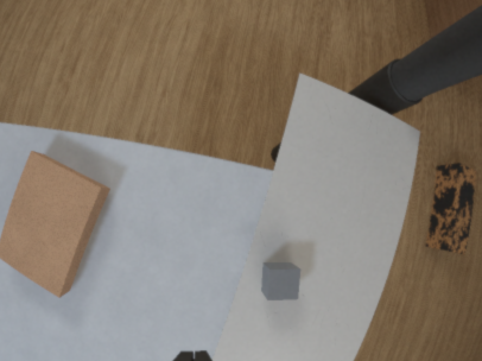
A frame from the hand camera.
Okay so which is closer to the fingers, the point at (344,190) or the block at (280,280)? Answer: The block at (280,280)
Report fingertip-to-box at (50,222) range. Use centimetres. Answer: 33 centimeters
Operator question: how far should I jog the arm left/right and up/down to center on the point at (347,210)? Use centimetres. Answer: 22 centimeters right; 5 centimeters up
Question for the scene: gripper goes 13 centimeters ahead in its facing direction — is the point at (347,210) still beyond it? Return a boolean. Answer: True
